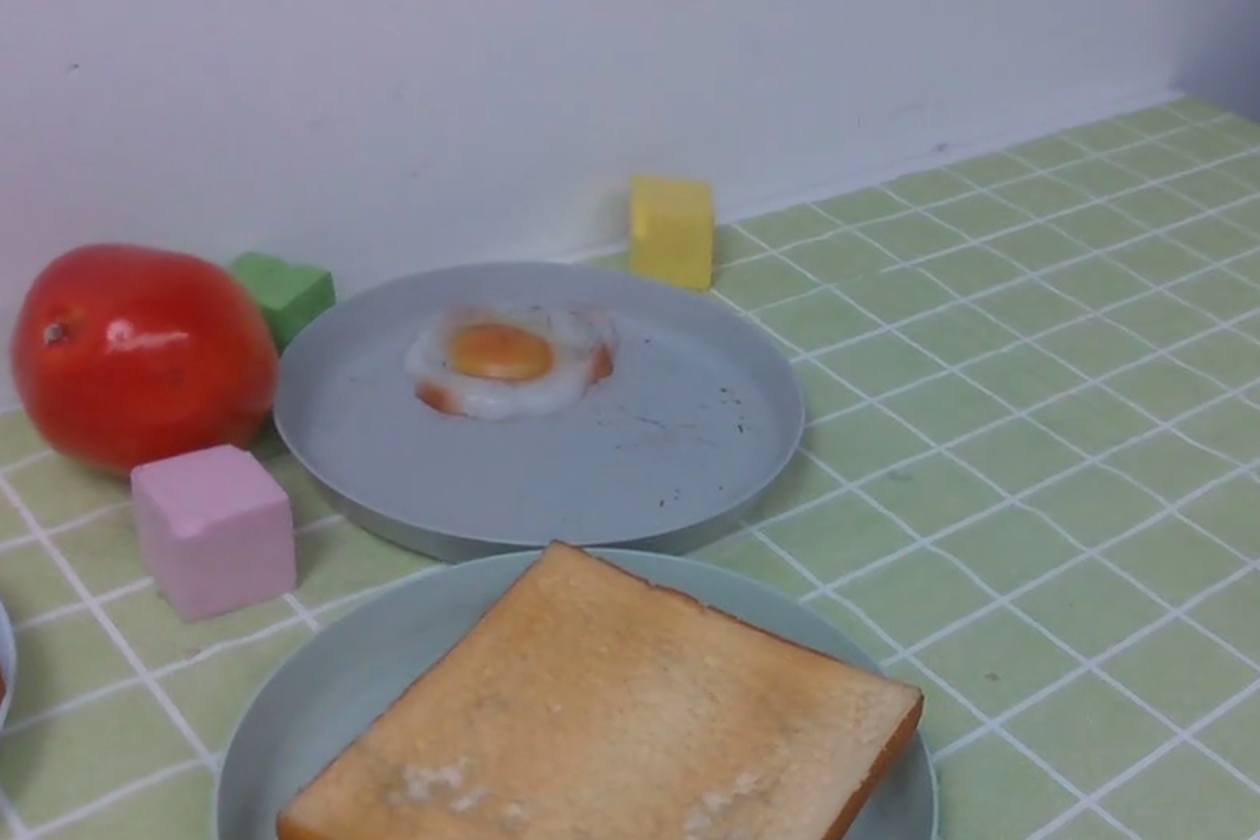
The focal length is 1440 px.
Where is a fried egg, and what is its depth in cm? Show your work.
Location: (501, 362)
Endpoints: (405, 367), (612, 359)
Apparent size = √((612 − 405)² + (367 − 359)²) = 207 px
True size ≈ 8.3 cm
Depth = focal length × true size / apparent size = 1440 × 8.3 / 207 = 57.7 cm
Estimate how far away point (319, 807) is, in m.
0.349
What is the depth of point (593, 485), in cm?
54.8
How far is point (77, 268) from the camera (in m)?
0.470
